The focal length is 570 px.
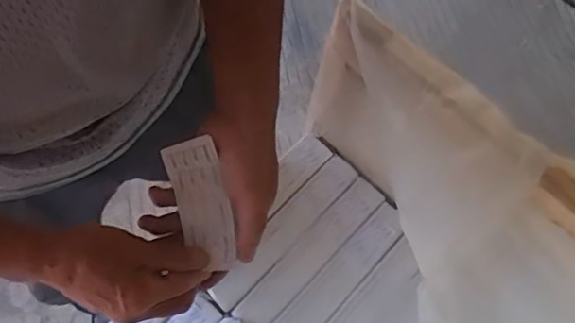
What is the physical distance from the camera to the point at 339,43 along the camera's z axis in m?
0.753

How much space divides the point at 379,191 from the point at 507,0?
3.811ft

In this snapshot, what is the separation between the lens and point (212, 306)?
890 mm

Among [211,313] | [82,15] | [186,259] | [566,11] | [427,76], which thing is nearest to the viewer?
[82,15]

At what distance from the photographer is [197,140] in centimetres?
48.2

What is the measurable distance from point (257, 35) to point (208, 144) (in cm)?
10.3

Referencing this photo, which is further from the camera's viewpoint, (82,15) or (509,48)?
(509,48)

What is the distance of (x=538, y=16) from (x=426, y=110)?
4.379 ft

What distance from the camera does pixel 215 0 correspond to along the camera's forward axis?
48.7cm

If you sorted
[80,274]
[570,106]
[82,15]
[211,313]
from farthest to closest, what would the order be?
[570,106] > [211,313] > [80,274] > [82,15]

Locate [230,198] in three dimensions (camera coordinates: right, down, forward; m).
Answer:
(-0.049, 0.032, 0.484)

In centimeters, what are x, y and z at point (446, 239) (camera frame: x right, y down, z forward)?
(20.5, 10.1, 73.5)

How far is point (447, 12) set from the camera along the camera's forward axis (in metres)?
1.800

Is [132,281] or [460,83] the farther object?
[460,83]

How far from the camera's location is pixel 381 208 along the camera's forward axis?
97.2 centimetres

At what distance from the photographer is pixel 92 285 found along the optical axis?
0.429 m

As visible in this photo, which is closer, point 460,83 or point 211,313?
point 460,83

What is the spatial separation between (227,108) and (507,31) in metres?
1.529

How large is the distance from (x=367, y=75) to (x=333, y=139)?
11.32 inches

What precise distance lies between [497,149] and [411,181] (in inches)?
4.46

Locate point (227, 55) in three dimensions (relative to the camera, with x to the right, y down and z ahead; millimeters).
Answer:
(-51, -90, 483)

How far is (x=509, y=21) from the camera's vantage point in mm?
1791

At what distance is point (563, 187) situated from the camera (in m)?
0.663
